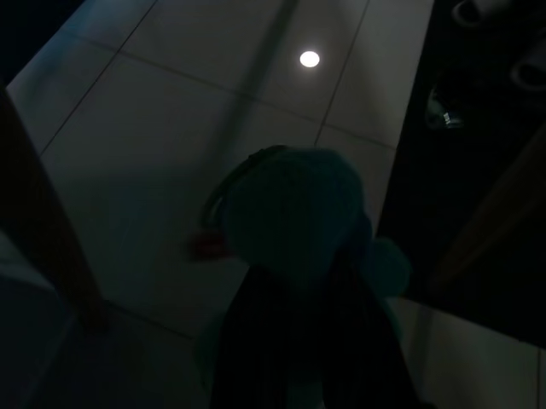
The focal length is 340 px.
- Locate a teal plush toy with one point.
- 294,213
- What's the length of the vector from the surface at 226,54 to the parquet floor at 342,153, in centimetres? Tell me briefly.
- I can't tell, because I don't see any parquet floor.
